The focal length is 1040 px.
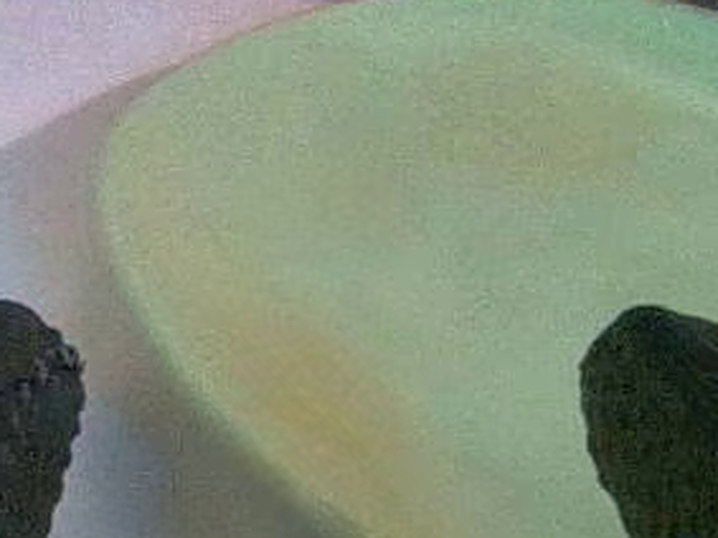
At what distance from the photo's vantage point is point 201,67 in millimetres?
205

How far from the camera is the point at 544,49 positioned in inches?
10.28

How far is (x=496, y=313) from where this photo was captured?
0.610 feet

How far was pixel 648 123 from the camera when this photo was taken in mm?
262

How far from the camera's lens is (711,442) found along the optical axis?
0.084m

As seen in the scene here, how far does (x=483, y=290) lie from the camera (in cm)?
19.0

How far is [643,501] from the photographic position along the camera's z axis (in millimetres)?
95

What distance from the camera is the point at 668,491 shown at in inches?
3.55

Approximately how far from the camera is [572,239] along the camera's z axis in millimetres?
216
